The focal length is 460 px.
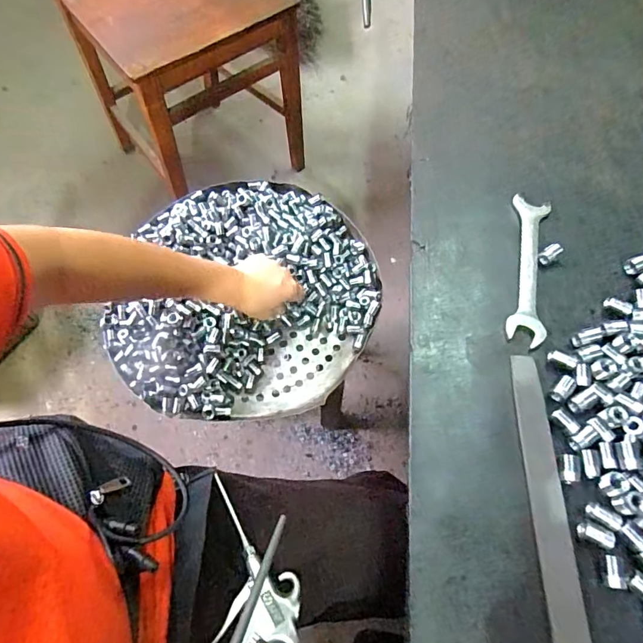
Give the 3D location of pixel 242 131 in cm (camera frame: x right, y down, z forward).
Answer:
(-25.1, -60.5, 143.2)

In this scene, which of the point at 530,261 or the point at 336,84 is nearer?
the point at 530,261

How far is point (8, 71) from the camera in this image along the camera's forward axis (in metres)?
1.562

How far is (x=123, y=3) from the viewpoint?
93.5 cm

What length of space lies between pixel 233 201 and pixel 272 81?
0.700 m

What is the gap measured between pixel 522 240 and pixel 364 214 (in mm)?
849

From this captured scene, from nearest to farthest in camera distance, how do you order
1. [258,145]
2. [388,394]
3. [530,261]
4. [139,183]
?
[530,261]
[388,394]
[139,183]
[258,145]

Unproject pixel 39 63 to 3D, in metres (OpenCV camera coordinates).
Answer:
(-1.014, -0.926, 1.590)

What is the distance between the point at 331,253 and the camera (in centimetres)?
66.0

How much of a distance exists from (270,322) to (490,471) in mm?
368

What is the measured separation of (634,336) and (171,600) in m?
0.459

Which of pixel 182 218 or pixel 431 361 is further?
pixel 182 218

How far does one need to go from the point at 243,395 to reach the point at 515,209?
39.6cm

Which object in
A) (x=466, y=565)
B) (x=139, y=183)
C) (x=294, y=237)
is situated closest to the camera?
(x=466, y=565)

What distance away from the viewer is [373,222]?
1254 mm

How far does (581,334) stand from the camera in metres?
0.409

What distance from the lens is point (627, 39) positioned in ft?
2.106

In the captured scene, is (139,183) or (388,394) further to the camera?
(139,183)

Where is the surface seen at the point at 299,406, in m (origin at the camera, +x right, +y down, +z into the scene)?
(-0.029, 0.111, 0.601)

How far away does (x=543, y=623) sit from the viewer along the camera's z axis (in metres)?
0.315

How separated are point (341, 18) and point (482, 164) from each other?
143.7 centimetres

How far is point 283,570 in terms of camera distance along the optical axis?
429 millimetres

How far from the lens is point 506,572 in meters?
0.331
